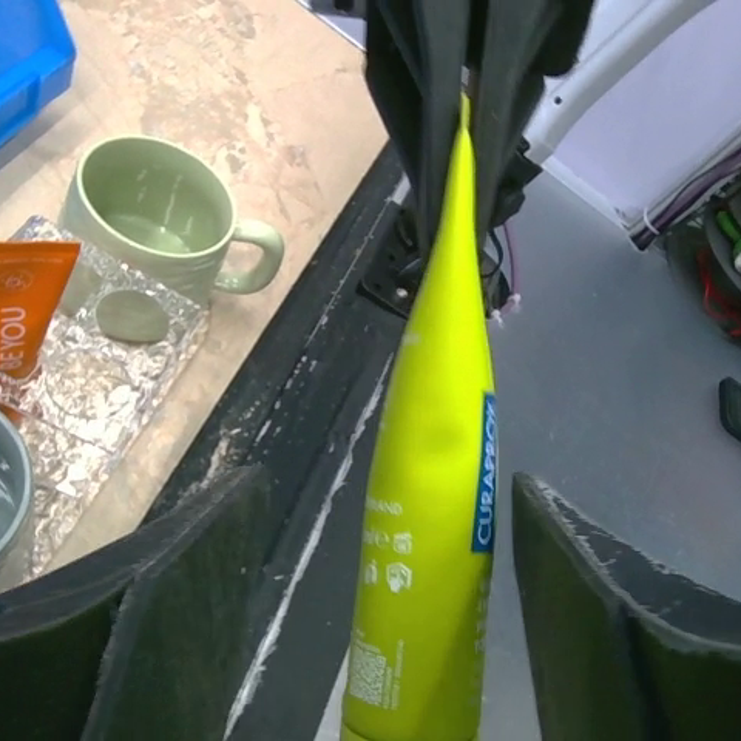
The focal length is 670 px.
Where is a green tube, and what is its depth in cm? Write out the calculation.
Position in the image: (414, 686)
Edges: (378, 431), (496, 440)
Apparent size = sqrt((496 - 378)^2 + (440 - 431)^2) = 118 px
True size: about 2.5 cm
Distance from the camera = focal length * true size / apparent size = 670 * 2.5 / 118 = 14.2 cm
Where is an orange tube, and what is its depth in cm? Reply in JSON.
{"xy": [10, 277], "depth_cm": 26.8}
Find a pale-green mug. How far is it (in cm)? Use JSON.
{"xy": [150, 204], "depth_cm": 43.6}
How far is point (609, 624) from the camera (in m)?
0.073
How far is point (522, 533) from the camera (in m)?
0.129
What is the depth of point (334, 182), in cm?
61.0
